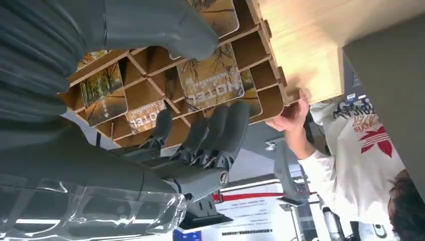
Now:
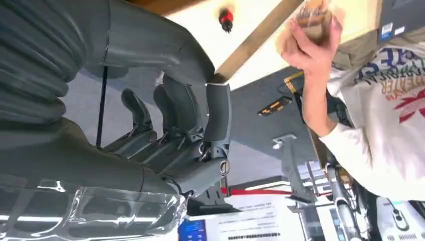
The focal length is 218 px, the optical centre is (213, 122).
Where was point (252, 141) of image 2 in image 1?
[246, 143]
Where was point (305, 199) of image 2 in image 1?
[295, 201]
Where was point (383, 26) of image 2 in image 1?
[347, 95]
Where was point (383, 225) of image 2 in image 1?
[364, 232]
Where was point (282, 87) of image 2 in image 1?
hidden
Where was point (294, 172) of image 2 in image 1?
[285, 174]
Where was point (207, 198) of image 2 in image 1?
[200, 210]
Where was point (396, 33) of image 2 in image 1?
[359, 98]
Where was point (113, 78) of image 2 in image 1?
hidden
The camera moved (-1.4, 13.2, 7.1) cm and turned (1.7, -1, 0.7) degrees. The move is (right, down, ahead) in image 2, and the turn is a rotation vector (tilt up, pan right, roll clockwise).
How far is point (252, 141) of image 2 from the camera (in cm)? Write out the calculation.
Same point in image 1: (246, 143)
Lens distortion: small
Corrected for the turn = (246, 143) rotated by (-1.7, 1, -0.7) degrees = (250, 149)
Shift in y = 149 - 141 = 8 px, too small to triangulate
Depth: about 334.3 cm
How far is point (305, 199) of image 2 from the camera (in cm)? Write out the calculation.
Same point in image 1: (295, 201)
Lens distortion: small
Corrected for the turn = (295, 201) rotated by (-1.7, 1, -0.7) degrees = (301, 208)
Shift in y = 208 - 199 = 9 px, too small to triangulate
Depth: about 277.4 cm
